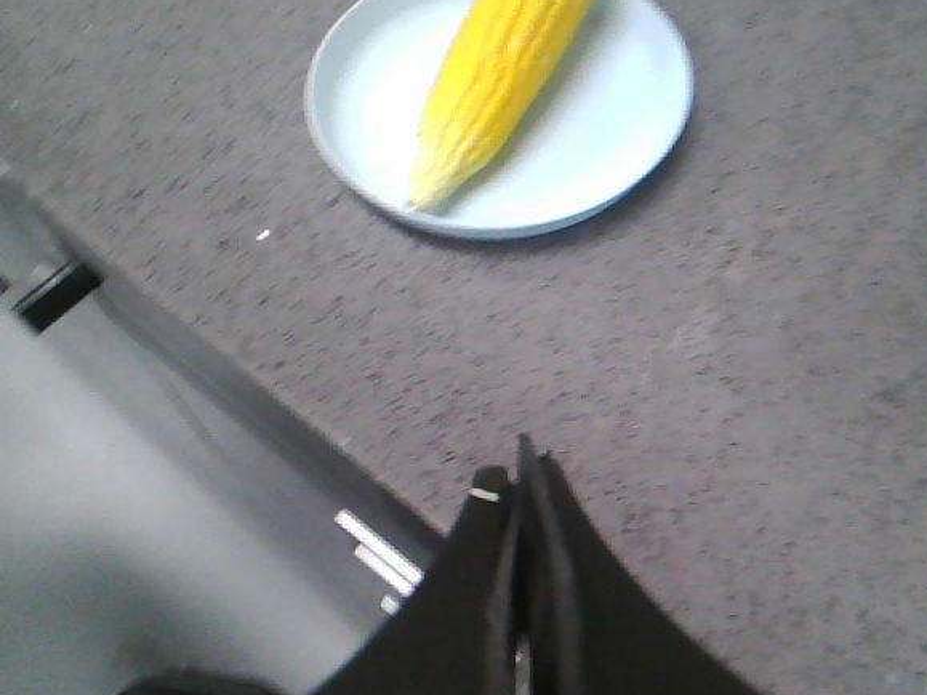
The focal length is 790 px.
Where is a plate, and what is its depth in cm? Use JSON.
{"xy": [605, 119], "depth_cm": 39.8}
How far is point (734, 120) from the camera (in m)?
0.401
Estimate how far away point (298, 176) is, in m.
0.381
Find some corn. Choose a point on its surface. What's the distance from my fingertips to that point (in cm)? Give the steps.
Where the fingertips would meet: pixel (527, 524), depth ≈ 11.7 cm
Corn: pixel (529, 10), depth ≈ 36.5 cm
Ahead = object depth - fingertip depth = 36.5 - 11.7 = 24.8 cm
Right of the fingertips ≈ 0.7 cm
Down from the fingertips ≈ -16.9 cm
Straight-line distance = √(ahead² + right² + down²) = √(24.8² + 0.7² + (-16.9)²) = 30.0 cm
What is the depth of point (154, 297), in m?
0.345
